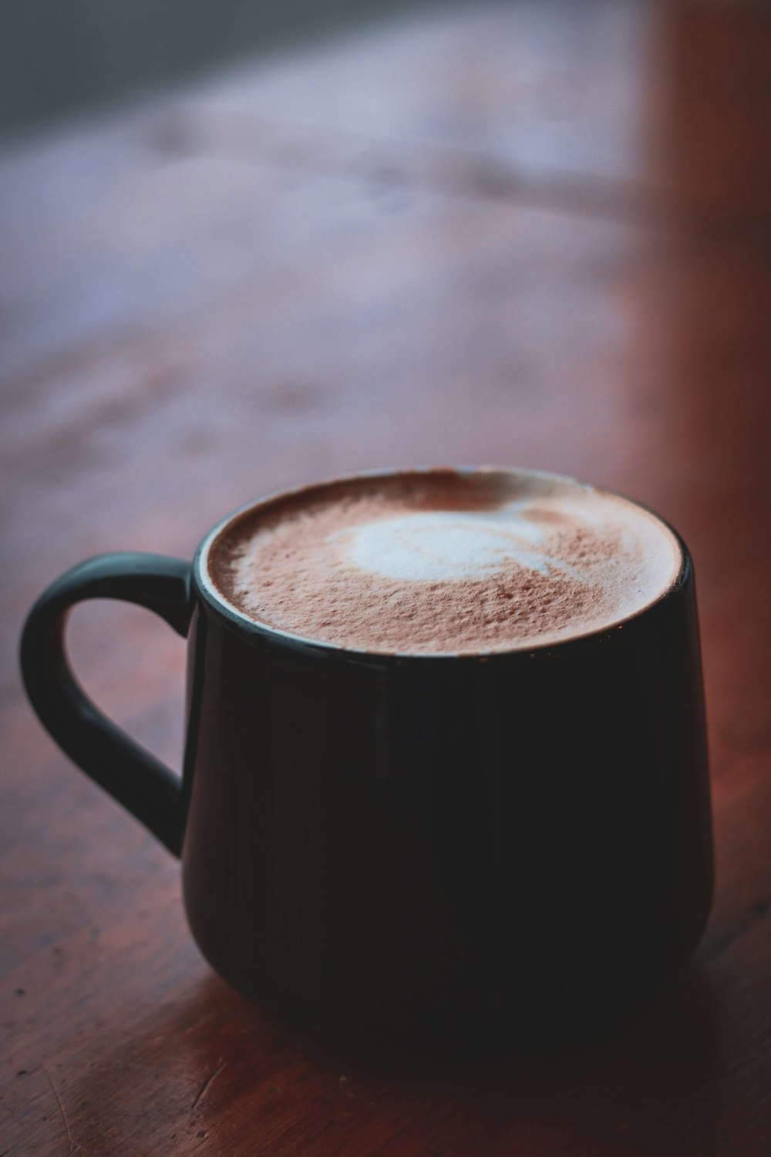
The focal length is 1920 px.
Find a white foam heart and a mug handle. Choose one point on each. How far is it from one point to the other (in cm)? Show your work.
White foam heart: pixel (446, 544), depth: about 34.6 cm
Mug handle: pixel (79, 710), depth: about 36.8 cm
Difference in the image plane: about 7.7 cm
Depth difference = 36.8 - 34.6 = 2.2 cm
Total distance = sqrt(difference in the image plane^2 + depth difference^2) = sqrt(7.7^2 + 2.2^2) = 8.0 cm
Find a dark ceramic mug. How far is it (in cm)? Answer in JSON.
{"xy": [414, 812], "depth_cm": 31.0}
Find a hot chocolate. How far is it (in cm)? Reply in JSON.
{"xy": [444, 560], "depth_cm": 33.8}
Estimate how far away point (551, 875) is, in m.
0.315
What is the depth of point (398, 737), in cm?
30.7
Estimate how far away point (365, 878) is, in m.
0.315
